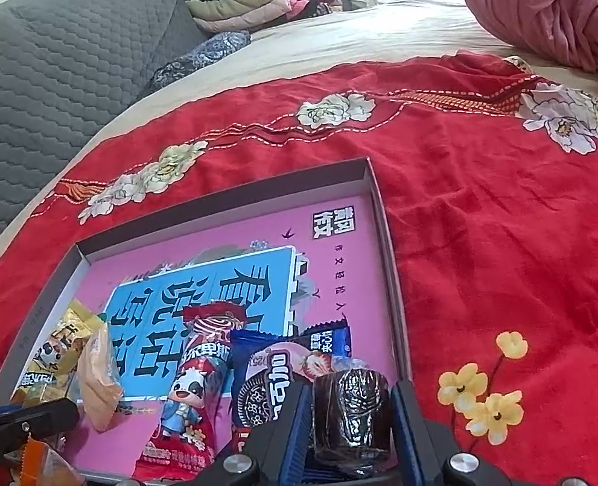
Question: Tell me which of the spot at pixel (x=341, y=24) and the spot at pixel (x=473, y=415) is more distant from the lens.
Answer: The spot at pixel (x=341, y=24).

Question: At which pixel can you see the dark brown wrapped cake, and how far away, in cm?
Answer: (x=351, y=418), 10.7 cm

Question: Find a blue cookie packet and give the pixel.
Answer: (x=267, y=382)

Question: So how far away from us is the spot at pixel (x=475, y=432) in this picture? [cm]
Answer: 12.7 cm or so.

